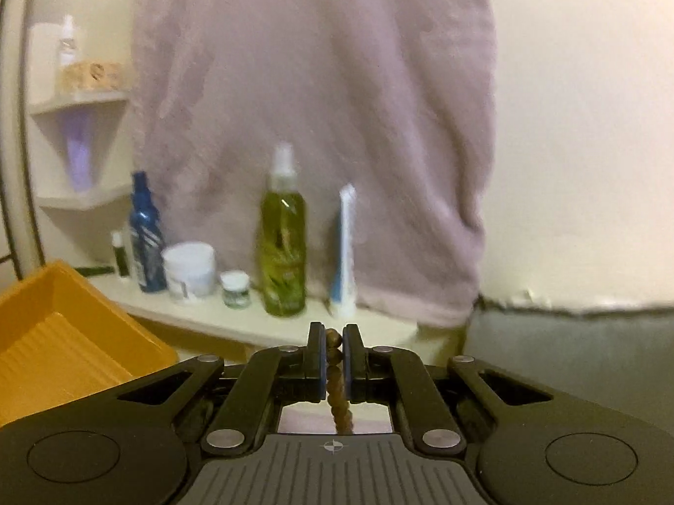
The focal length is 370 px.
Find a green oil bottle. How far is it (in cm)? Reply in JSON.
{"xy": [283, 249], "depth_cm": 36.5}
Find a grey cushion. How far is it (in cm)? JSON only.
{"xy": [604, 347], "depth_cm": 19.1}
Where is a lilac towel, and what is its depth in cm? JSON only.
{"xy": [314, 101], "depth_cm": 35.3}
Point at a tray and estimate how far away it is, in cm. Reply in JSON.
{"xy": [39, 347], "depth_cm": 31.8}
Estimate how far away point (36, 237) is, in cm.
51.2
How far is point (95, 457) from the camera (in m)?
0.04
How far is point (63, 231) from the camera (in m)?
0.43
